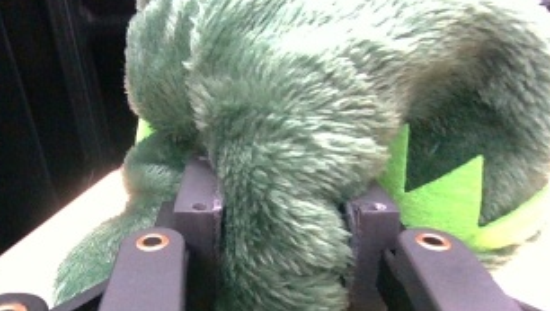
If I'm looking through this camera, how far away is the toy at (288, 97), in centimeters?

7.6 centimeters from the camera.

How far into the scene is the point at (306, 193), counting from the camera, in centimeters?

7.6 centimeters, roughly.

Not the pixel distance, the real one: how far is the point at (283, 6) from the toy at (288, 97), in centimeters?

~1.9 centimeters

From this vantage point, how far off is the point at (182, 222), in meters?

Around 0.074 meters.

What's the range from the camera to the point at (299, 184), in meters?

Depth: 0.075 meters.

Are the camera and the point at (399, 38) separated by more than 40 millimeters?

Yes

